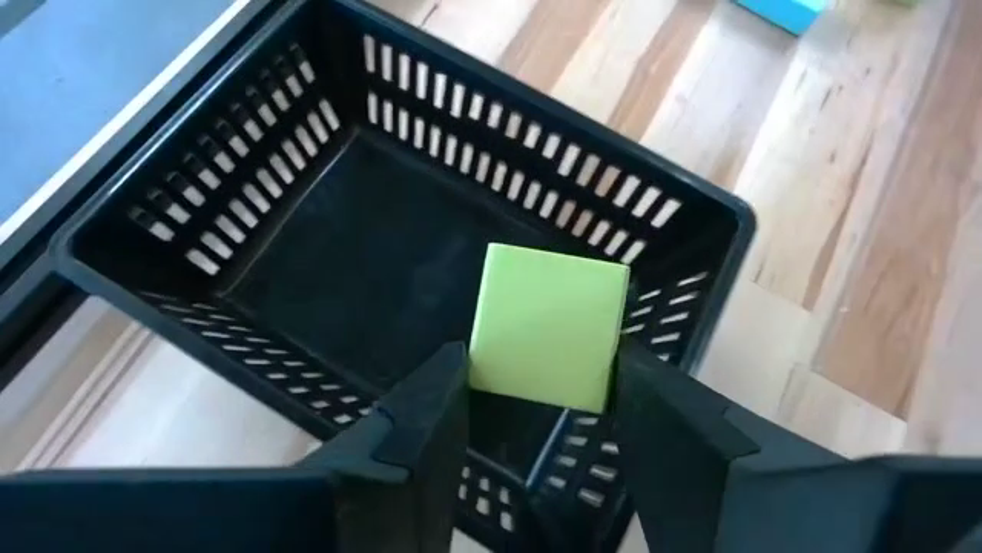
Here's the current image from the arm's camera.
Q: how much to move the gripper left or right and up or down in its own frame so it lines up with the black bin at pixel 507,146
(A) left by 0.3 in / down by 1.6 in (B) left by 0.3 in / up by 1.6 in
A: (B) left by 0.3 in / up by 1.6 in
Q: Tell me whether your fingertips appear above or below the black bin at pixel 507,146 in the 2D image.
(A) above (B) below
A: (B) below
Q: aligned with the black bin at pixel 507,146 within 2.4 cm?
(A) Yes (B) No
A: (B) No
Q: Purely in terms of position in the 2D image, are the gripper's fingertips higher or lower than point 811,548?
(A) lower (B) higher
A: (B) higher
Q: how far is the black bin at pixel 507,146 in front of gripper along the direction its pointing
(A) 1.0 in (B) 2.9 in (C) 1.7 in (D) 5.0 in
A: (B) 2.9 in
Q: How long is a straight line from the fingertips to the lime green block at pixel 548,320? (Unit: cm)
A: 1.6 cm
